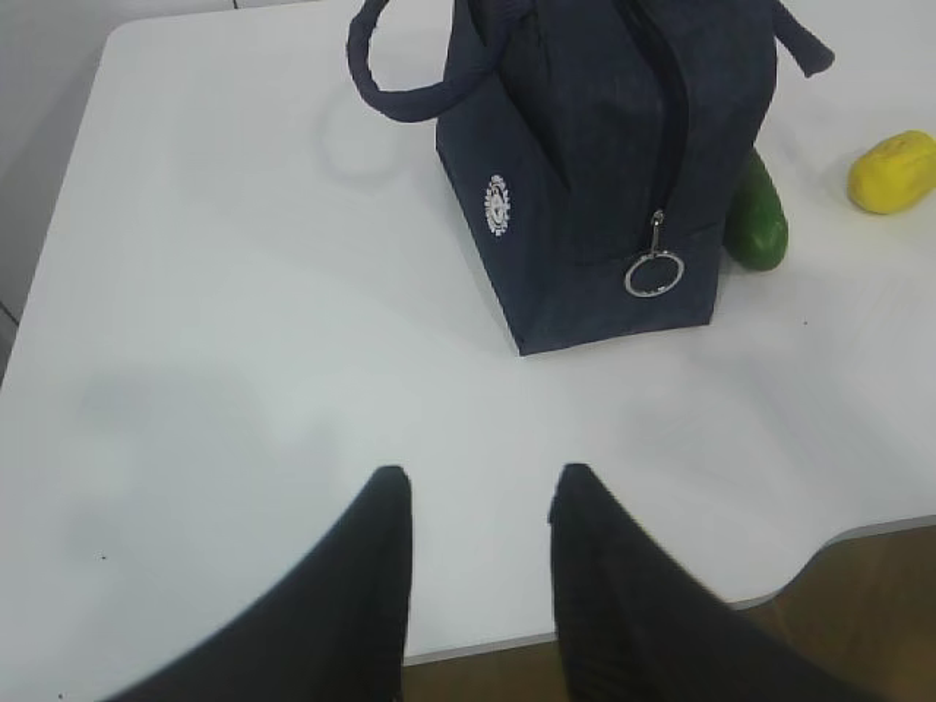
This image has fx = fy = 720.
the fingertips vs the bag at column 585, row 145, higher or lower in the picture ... Lower.
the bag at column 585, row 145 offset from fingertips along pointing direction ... 24 cm.
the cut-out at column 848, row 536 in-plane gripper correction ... 19 cm right, 16 cm down.
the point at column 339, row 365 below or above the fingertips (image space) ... Above.
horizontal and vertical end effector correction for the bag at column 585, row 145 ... 5 cm right, 3 cm up.
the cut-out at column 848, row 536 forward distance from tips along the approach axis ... 21 cm.
